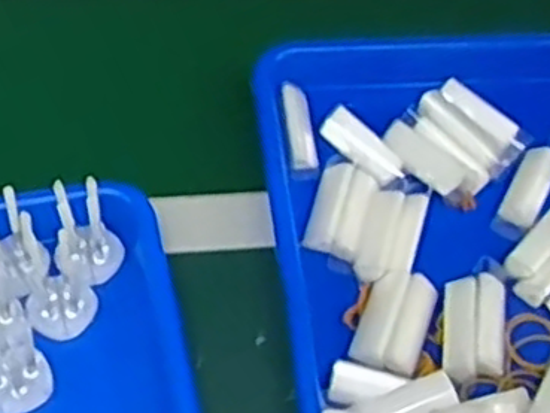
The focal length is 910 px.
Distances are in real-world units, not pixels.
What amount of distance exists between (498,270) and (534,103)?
0.13 metres

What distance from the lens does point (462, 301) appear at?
1.640ft

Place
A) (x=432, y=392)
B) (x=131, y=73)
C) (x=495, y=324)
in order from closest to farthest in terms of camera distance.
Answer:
(x=432, y=392) < (x=495, y=324) < (x=131, y=73)

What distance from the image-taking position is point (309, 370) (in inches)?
18.09

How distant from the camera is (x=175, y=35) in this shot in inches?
25.96

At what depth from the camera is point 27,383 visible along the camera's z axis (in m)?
0.46

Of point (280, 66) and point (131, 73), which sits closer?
point (280, 66)

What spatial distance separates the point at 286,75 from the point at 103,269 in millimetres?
171

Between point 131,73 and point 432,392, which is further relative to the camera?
point 131,73

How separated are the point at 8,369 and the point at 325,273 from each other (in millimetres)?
181

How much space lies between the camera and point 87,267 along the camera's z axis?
49.9cm

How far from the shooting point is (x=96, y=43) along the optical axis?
2.233 ft

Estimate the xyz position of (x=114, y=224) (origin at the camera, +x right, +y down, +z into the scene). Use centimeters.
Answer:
(-9.2, 1.0, 51.5)

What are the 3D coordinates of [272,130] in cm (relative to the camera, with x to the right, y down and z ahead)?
(-0.2, -4.6, 55.2)

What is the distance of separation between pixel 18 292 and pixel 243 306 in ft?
0.41

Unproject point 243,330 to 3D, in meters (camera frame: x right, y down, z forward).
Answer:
(-0.018, 0.069, 0.504)

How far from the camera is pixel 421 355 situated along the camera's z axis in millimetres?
492

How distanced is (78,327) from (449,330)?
0.20 metres

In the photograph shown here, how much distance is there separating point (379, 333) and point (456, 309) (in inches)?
1.77

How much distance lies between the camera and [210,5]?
0.66 meters

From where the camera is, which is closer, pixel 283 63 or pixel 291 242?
pixel 291 242

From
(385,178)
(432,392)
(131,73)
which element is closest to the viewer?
(432,392)

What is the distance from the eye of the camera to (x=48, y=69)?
0.70 meters
